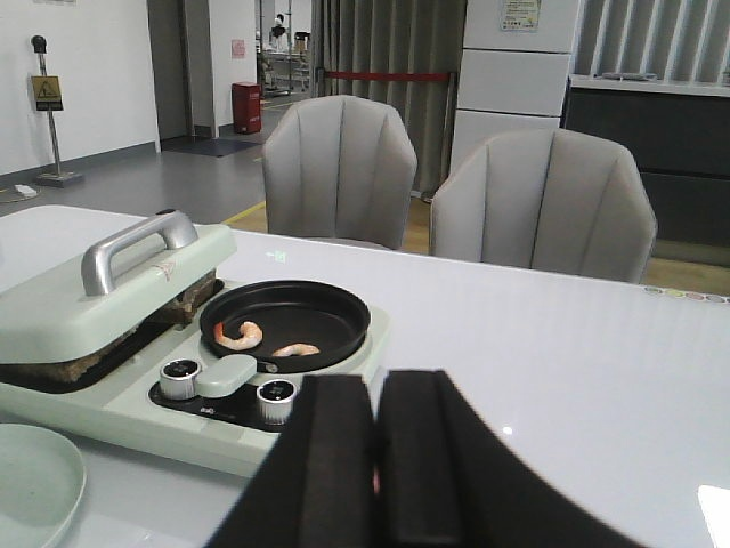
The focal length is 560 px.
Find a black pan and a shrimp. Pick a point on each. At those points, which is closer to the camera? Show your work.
Black pan: at (294, 311), depth ≈ 61.0 cm
Shrimp: at (252, 333), depth ≈ 54.2 cm
Compare the depths: 54.2 < 61.0
Closer to the camera: shrimp
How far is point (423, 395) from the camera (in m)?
0.103
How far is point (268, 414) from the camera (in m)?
0.422
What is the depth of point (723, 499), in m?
0.456
